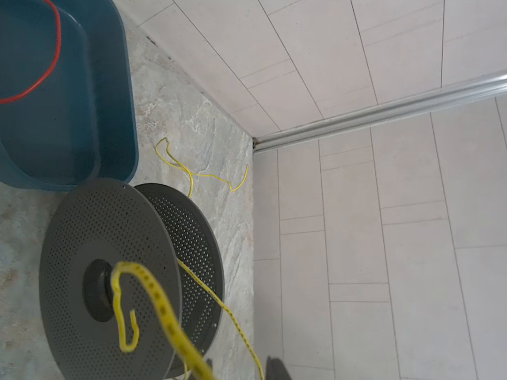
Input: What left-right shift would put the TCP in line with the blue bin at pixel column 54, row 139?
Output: Looks like 0.218 meters left.
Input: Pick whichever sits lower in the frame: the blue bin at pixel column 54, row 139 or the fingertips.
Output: In the frame, the fingertips appear lower than the blue bin at pixel column 54, row 139.
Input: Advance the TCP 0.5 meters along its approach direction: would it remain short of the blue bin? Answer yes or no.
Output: No.
